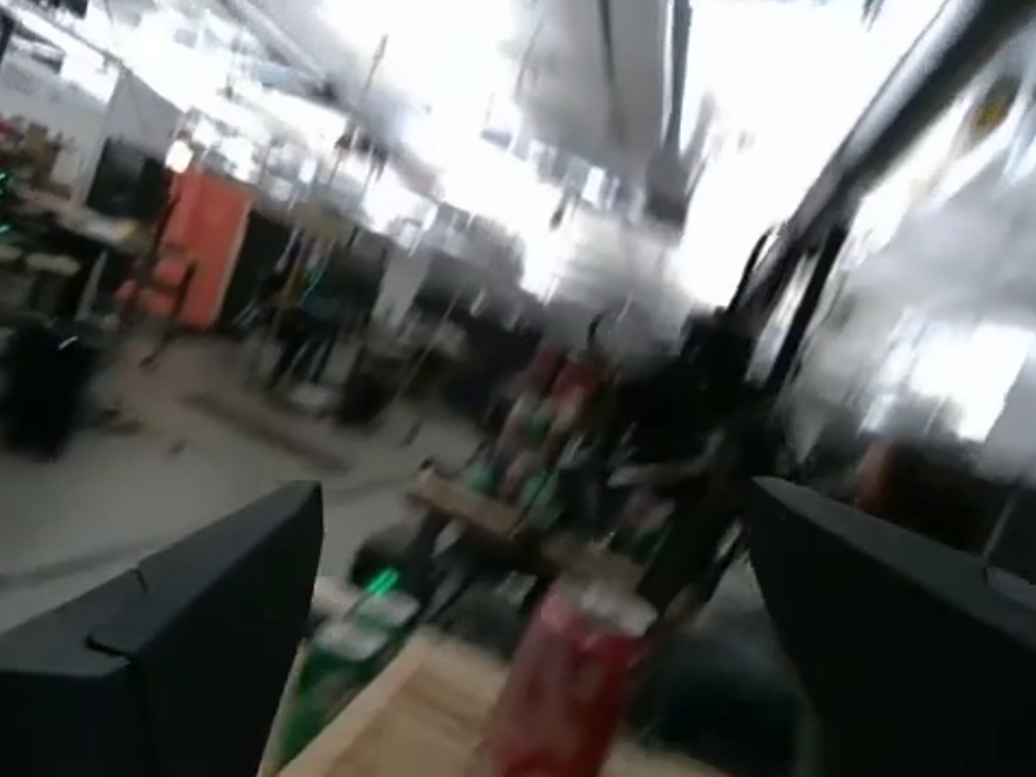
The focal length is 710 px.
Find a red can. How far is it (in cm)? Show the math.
Location: (555, 719)
Endpoints: (510, 669), (625, 706)
Size in the image = √((625 - 510)² + (706 - 669)²) = 121 px
Actual size ≈ 6.5 cm
Distance from the camera = focal length × actual size / size in the image = 710 × 6.5 / 121 = 38.1 cm
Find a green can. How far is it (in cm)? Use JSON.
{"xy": [347, 647], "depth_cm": 58.8}
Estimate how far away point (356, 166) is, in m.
5.436
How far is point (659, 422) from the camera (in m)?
0.543
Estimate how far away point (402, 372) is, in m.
5.616
